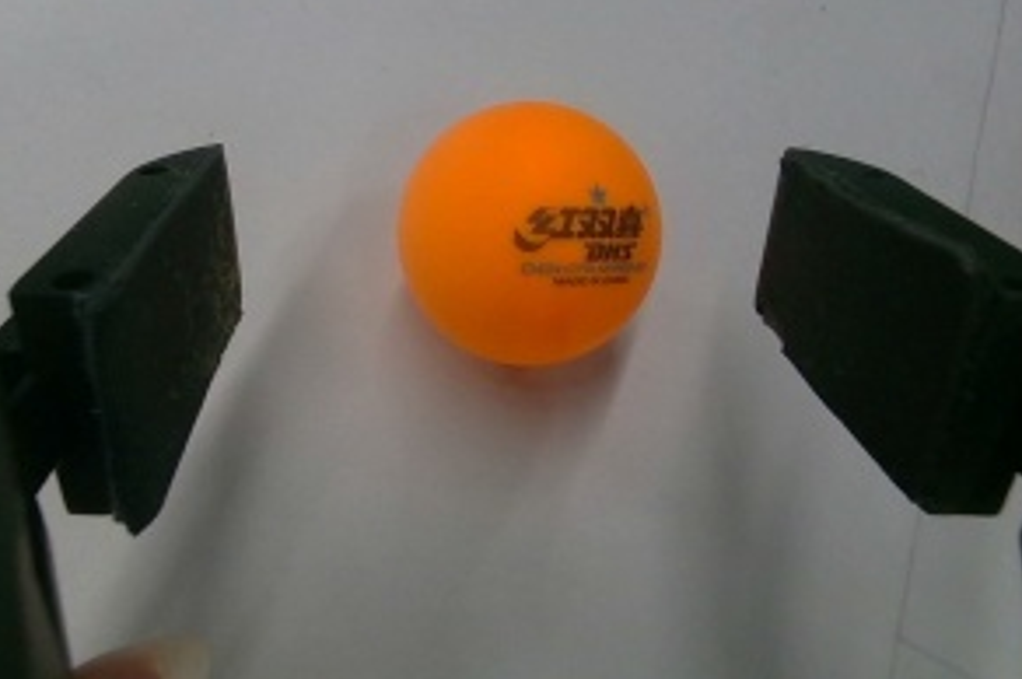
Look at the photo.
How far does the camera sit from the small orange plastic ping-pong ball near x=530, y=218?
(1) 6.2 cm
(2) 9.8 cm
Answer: (2)
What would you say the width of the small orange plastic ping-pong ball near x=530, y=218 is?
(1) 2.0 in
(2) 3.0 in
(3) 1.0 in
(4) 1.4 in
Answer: (4)
